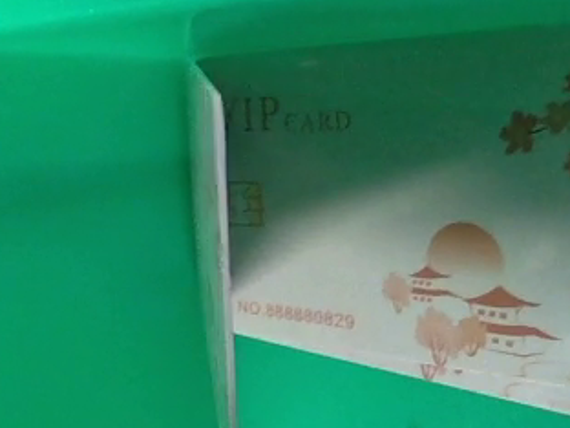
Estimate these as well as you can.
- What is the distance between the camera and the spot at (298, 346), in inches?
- 5.5 in
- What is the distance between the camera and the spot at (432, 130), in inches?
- 4.6 in
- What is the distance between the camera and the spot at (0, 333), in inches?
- 4.8 in
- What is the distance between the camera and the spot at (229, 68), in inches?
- 5.5 in
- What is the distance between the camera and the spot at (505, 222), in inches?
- 4.4 in
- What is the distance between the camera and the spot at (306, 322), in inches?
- 5.4 in
